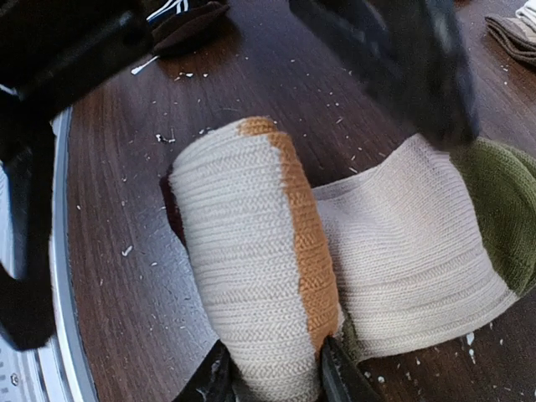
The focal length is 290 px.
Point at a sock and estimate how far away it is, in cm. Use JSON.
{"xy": [255, 238], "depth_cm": 7.5}
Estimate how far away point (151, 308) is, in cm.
12.6
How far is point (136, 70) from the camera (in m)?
0.218
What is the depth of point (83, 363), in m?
0.121
